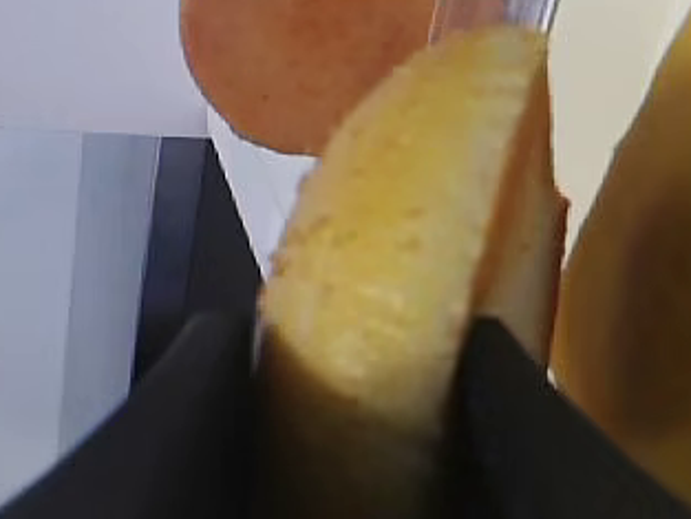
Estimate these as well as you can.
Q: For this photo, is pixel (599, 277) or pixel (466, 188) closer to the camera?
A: pixel (466, 188)
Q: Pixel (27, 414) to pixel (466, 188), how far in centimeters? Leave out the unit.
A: 117.4
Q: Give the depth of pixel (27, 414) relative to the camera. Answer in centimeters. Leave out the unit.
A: 121.9
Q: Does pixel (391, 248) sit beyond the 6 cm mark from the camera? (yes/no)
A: Yes
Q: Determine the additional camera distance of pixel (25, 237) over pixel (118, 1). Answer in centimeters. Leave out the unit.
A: 37.7
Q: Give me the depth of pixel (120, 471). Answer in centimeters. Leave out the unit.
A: 8.5
